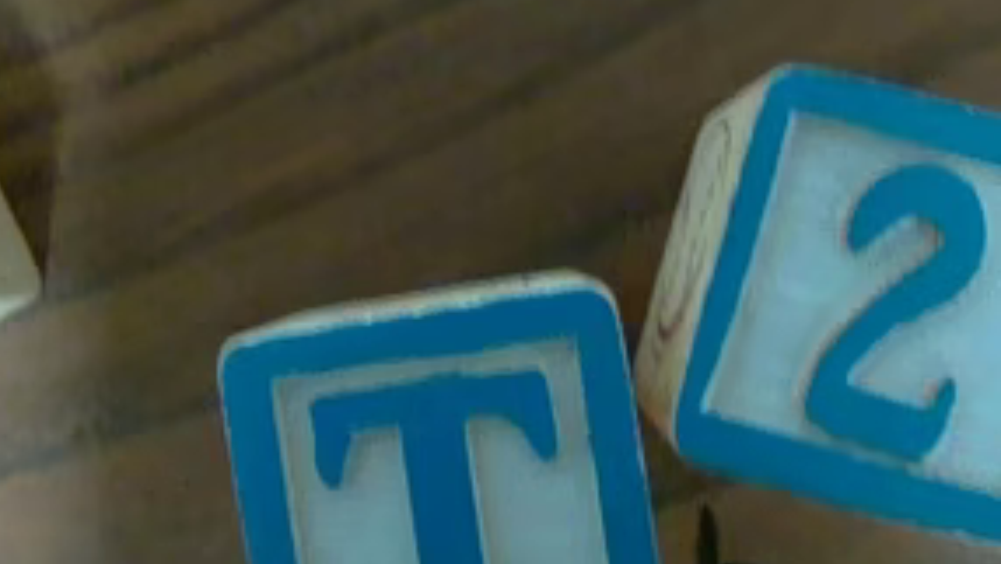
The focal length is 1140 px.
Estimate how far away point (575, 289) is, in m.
0.083
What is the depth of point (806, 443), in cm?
8.2
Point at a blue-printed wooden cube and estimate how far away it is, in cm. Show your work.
Position in the image: (435, 432)
Edge pixels: (246, 532), (641, 471)
Span in the image = sqrt((641 - 246)^2 + (532 - 471)^2) = 400 px
Real span ≈ 2.9 cm
Depth = focal length * real span / span in the image = 1140 * 2.9 / 400 = 8.3 cm
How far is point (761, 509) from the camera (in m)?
0.113
